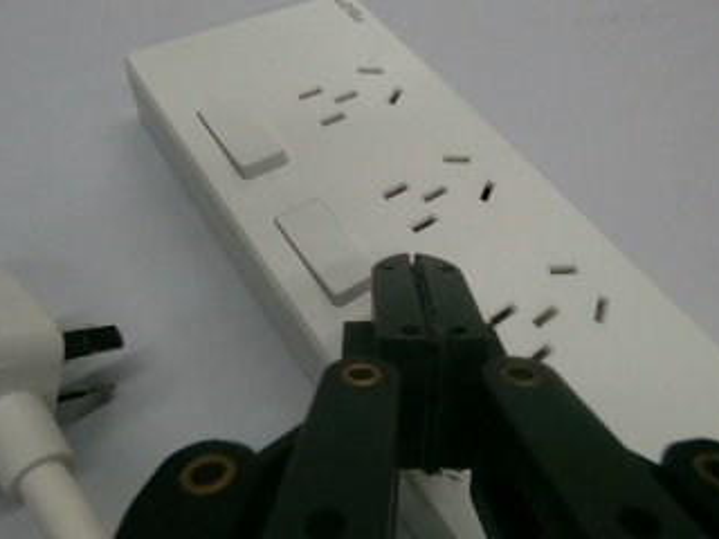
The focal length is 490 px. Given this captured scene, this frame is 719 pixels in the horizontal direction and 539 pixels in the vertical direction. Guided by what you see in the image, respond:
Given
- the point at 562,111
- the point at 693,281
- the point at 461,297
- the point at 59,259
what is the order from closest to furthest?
the point at 461,297
the point at 59,259
the point at 693,281
the point at 562,111

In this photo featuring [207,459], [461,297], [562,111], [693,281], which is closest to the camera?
[207,459]

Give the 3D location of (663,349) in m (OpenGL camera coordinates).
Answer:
(0.075, -0.020, -0.119)

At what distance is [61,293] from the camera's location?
5.29 inches

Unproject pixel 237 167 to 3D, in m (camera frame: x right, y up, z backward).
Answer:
(-0.033, 0.027, -0.131)

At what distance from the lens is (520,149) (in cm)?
18.5

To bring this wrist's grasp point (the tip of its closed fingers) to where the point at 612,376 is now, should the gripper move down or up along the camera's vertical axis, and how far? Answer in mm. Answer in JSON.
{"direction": "down", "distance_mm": 18}

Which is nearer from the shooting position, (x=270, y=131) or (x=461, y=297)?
(x=461, y=297)

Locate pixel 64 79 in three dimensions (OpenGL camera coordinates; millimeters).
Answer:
(-107, 69, -176)

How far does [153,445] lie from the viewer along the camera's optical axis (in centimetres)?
11.7

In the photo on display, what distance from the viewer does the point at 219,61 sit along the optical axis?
0.153m

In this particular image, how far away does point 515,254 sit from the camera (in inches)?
5.06

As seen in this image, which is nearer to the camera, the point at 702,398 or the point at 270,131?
the point at 702,398

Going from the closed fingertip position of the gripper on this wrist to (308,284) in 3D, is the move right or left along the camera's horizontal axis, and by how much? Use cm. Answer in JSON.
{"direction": "left", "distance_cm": 2.2}

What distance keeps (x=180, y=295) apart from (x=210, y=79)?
6.6cm

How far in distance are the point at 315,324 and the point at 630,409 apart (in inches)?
2.93

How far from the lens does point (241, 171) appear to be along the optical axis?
0.425ft

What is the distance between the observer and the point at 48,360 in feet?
0.300

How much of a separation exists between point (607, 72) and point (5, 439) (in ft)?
0.811

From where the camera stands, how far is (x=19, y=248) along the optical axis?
0.139 meters

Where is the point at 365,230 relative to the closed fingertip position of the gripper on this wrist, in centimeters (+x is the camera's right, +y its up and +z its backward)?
(-0.9, 1.8, -1.3)

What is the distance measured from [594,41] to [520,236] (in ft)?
0.502

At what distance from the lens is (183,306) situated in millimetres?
136

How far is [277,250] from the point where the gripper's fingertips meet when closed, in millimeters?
33

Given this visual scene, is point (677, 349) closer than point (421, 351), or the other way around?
point (421, 351)
